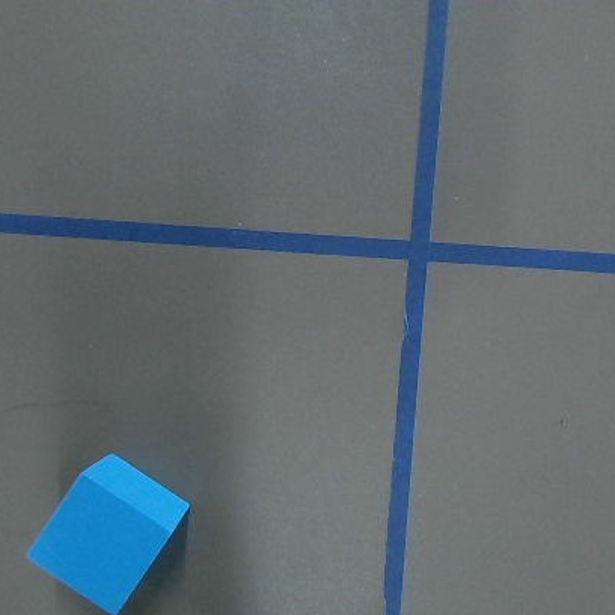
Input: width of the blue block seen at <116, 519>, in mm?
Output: about 51mm
